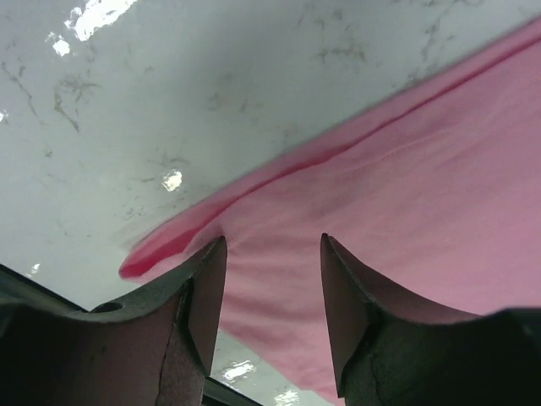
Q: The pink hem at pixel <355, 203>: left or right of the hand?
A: Right.
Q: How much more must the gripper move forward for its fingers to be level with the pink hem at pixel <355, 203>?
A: Approximately 0.8 in.
